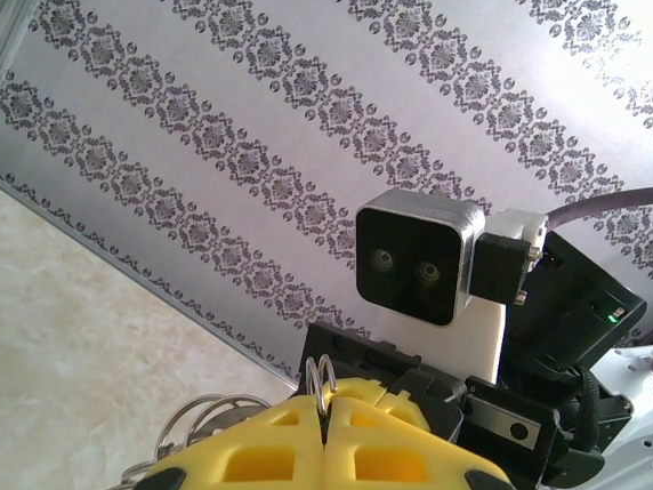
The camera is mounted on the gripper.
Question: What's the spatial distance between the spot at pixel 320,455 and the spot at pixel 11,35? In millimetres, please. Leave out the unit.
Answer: 726

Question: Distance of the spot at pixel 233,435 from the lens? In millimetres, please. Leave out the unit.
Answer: 73

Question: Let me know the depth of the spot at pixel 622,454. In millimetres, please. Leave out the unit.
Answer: 377

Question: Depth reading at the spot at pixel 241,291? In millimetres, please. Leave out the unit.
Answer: 700

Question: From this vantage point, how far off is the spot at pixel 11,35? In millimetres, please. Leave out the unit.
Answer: 583

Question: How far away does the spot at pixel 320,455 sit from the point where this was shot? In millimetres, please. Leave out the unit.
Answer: 67

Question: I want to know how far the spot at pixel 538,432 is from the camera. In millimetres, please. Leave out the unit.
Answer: 157

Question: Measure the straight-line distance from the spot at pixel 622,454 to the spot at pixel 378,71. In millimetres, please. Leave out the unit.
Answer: 491

